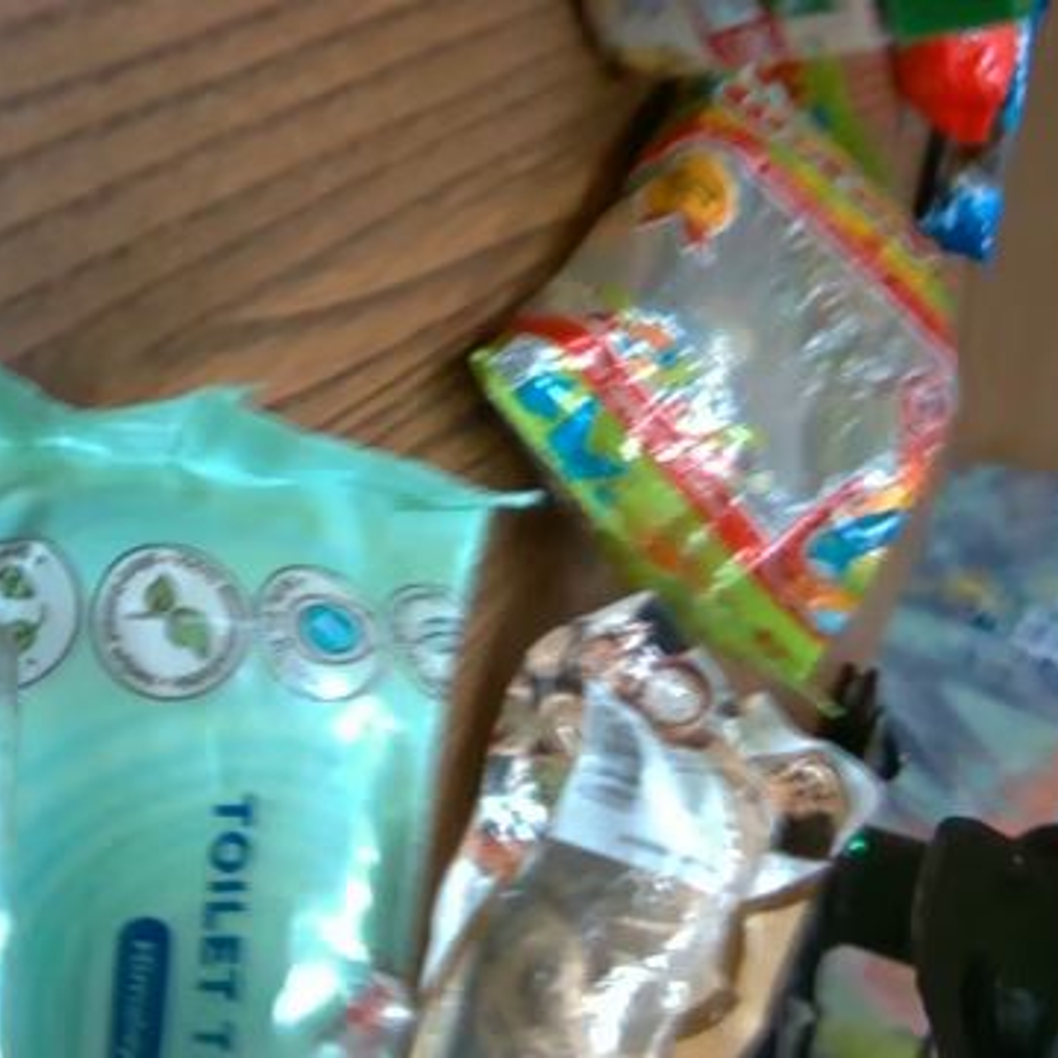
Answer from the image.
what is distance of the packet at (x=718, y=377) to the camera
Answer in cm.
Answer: Roughly 20.7 centimeters
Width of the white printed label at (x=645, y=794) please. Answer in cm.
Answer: Roughly 3.0 centimeters
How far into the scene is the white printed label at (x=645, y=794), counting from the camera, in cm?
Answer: Roughly 22.7 centimeters
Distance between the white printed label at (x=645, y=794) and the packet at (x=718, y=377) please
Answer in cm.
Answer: Roughly 9.9 centimeters
